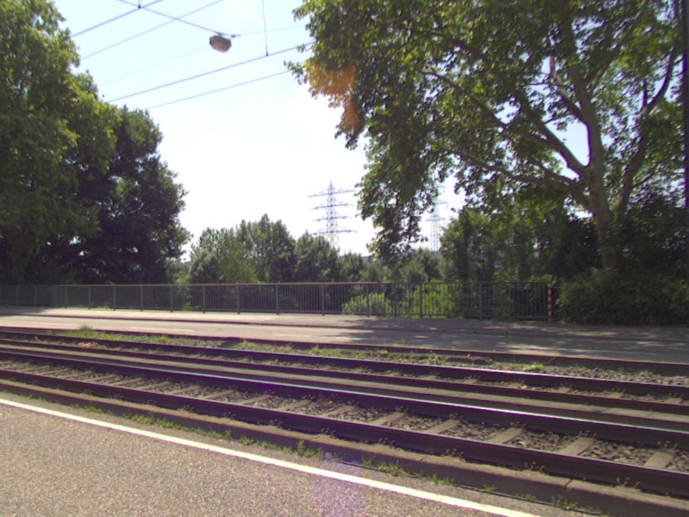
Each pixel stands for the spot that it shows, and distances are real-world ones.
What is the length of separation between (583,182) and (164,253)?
122ft

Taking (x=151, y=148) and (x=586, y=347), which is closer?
(x=586, y=347)

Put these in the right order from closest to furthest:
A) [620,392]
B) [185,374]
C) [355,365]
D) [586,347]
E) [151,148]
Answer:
[620,392] → [185,374] → [355,365] → [586,347] → [151,148]

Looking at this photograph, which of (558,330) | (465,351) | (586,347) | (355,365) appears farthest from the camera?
(558,330)

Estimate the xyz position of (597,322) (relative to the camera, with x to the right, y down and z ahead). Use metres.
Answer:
(7.03, 1.77, 20.42)

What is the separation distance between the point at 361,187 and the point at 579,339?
11310mm

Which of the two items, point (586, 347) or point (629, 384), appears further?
point (586, 347)

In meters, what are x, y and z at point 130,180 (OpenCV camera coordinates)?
(-17.17, -6.06, 53.12)

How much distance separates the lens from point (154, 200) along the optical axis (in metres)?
50.8

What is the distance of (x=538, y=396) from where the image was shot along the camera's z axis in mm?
8800

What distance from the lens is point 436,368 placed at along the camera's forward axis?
11.9 meters

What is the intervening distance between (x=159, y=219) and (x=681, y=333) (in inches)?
1666

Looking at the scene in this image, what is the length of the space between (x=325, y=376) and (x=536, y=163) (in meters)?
17.3

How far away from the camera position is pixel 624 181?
948 inches

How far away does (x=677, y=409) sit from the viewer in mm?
8961

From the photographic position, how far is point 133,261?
50.2 metres

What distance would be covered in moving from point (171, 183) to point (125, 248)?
20.3 feet

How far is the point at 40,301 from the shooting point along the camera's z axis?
1657 inches

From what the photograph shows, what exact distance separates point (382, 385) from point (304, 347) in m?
5.94

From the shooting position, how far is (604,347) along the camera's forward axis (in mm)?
15895

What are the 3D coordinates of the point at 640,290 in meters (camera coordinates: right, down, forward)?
(8.04, 0.85, 20.07)

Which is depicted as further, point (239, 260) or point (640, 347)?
point (239, 260)

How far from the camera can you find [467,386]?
10.8 metres
